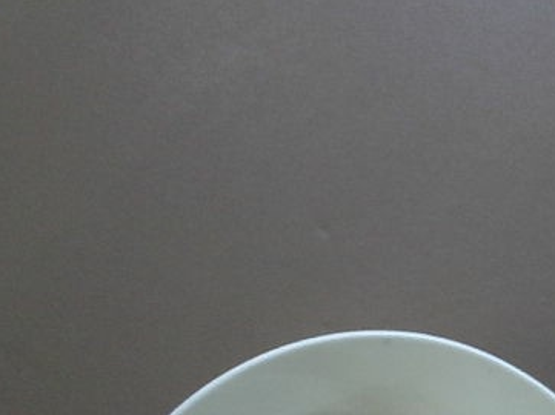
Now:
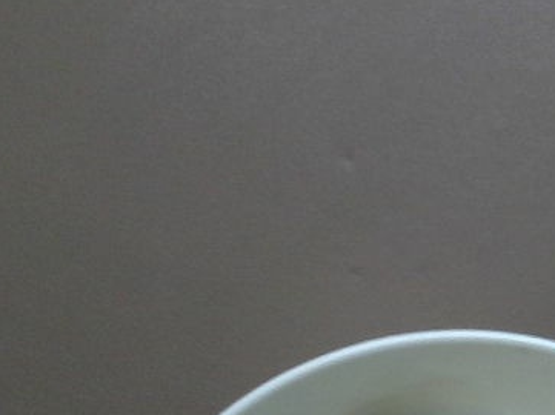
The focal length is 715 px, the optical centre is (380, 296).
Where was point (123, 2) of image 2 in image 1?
[136, 95]
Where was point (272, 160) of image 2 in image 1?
[259, 230]
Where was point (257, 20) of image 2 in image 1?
[250, 112]
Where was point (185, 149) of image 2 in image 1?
[184, 219]
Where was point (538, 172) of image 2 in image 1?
[486, 244]
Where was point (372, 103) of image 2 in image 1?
[346, 183]
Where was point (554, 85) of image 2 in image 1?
[500, 170]
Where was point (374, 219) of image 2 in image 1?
[345, 280]
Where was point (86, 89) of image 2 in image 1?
[102, 167]
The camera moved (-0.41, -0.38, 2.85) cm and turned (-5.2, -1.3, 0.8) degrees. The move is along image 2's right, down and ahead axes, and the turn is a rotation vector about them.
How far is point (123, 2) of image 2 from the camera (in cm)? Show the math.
In image 1: (136, 95)
Lens distortion: small
Without the rotation = (136, 95) rotated by (5.2, 1.3, -0.8) degrees = (144, 28)
Parallax in y = 28 - 2 = 26 px
Pixels from centre = 28 - 296 = -268 px
Depth = (focal length * move down - pixels from centre * move ahead) / parallax = (715 * (-0.38) - (-268) * 2.85) / 26 = (-271.7 - (-763.8)) / 26 = 492.1 / 26 = 18.9 cm
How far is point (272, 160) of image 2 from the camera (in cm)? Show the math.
In image 1: (259, 230)
Lens distortion: small
Without the rotation = (259, 230) rotated by (5.2, 1.3, -0.8) degrees = (273, 166)
Parallax in y = 166 - 160 = 6 px, too small to triangulate
Estimated depth ~ 17.7 cm
